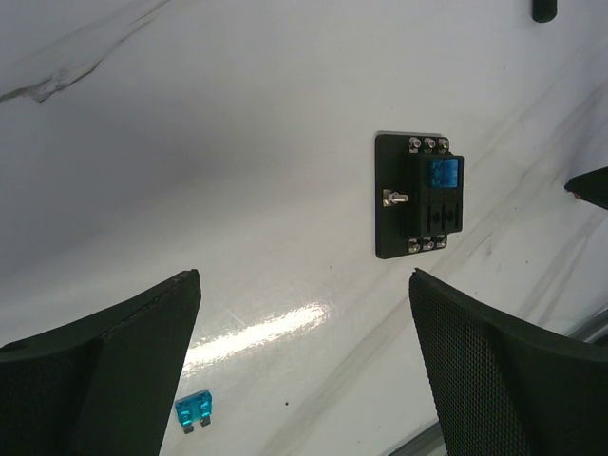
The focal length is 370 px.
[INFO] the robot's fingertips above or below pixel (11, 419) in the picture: above
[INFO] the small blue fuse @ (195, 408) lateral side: left
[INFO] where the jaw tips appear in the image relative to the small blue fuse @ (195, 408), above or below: above
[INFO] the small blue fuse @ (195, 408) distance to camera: 199mm
